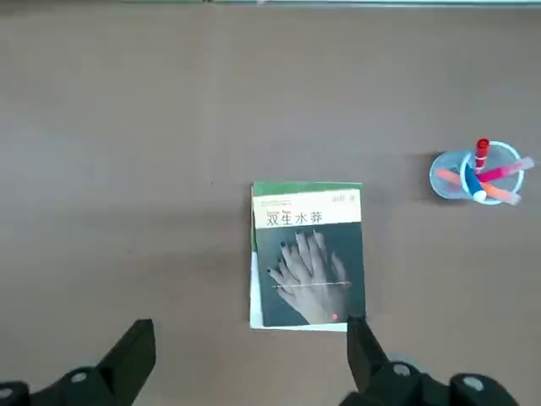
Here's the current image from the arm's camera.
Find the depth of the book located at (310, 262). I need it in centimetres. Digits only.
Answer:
51.5
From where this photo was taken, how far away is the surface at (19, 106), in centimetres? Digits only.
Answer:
55.5
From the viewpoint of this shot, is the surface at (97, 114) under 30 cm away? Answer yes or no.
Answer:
no
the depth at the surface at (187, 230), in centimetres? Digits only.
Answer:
56.5
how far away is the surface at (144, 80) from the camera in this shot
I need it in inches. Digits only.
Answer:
21.8
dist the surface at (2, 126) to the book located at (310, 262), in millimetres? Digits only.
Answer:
569
